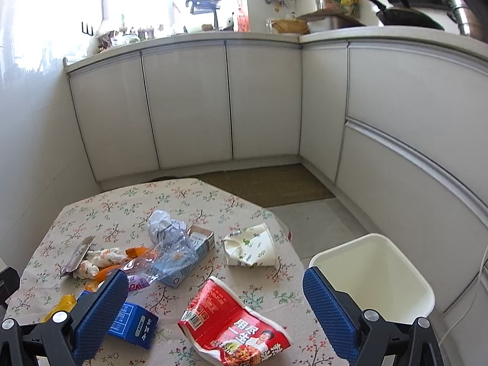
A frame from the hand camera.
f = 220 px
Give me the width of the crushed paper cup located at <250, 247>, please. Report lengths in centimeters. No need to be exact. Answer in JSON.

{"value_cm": 8}

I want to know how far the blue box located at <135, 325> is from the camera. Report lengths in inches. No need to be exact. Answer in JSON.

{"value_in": 10}

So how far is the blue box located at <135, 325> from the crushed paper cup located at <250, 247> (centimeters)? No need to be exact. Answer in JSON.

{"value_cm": 22}

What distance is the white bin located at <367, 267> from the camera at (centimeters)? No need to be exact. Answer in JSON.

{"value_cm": 40}

